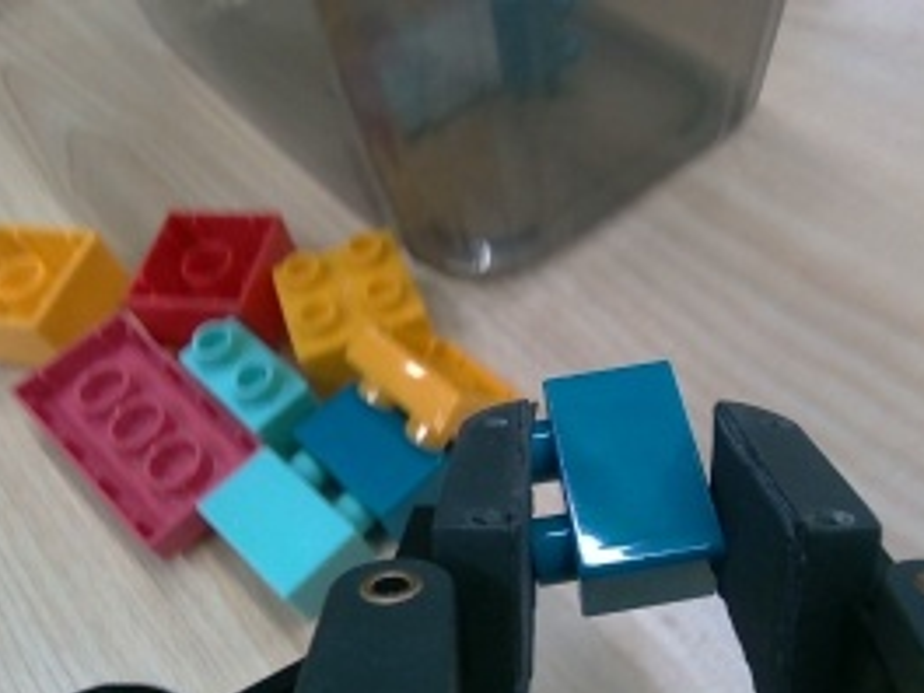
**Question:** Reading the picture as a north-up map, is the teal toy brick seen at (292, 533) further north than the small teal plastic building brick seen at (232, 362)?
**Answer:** no

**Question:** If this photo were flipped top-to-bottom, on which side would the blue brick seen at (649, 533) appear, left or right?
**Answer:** right

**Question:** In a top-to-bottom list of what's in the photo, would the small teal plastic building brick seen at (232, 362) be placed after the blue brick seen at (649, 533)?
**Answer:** no

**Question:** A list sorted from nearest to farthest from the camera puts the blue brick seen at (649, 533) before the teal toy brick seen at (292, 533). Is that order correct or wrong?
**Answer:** correct

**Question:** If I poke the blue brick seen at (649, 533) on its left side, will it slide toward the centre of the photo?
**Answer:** no

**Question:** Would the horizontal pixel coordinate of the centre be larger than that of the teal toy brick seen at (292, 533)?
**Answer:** yes

